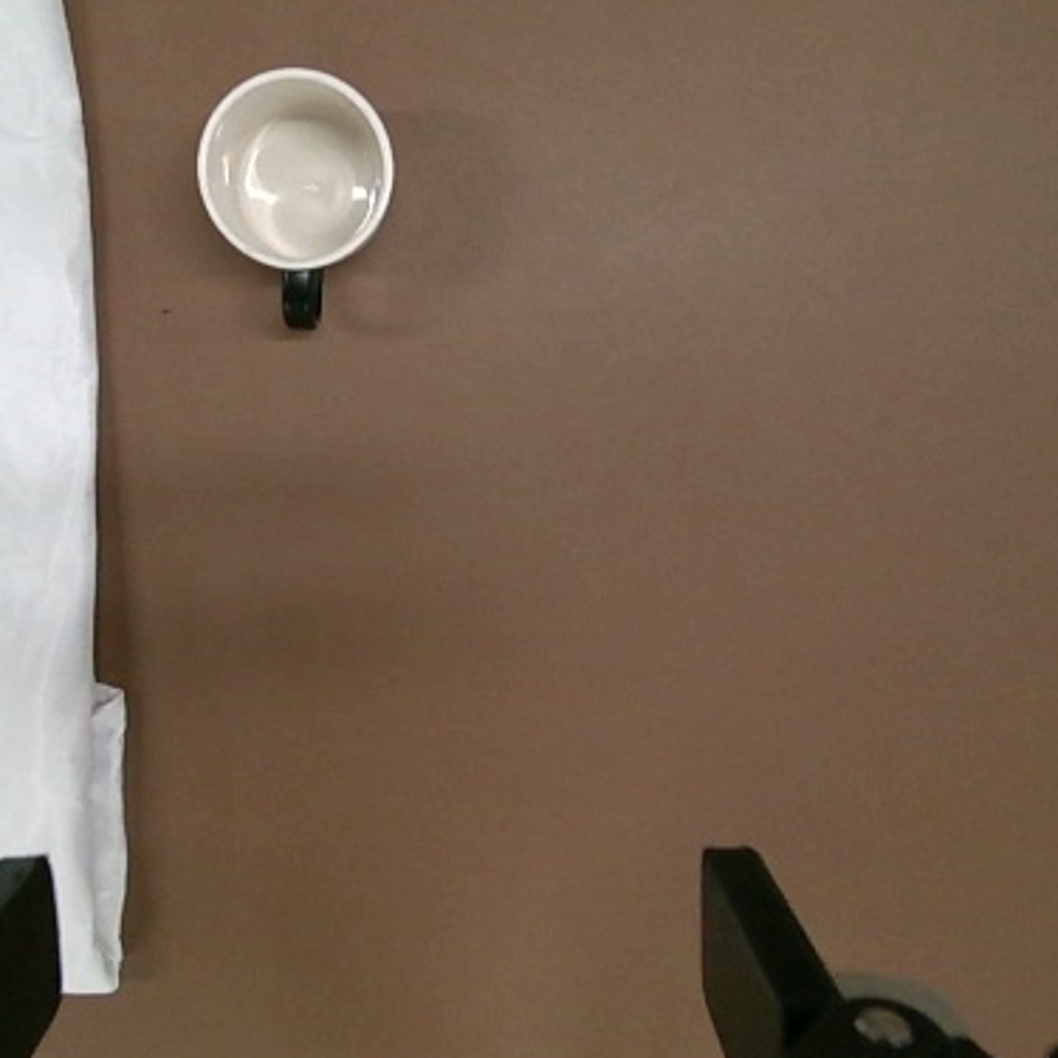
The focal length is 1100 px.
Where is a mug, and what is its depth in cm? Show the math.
Pixel: (297, 159)
Edge pixels: (235, 87), (354, 249)
Span in the image = sqrt((354 - 235)^2 + (249 - 87)^2) = 201 px
Real span: about 10.9 cm
Depth = focal length * real span / span in the image = 1100 * 10.9 / 201 = 59.7 cm
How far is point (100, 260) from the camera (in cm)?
61.9
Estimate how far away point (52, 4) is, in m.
0.590
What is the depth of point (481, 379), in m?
0.624
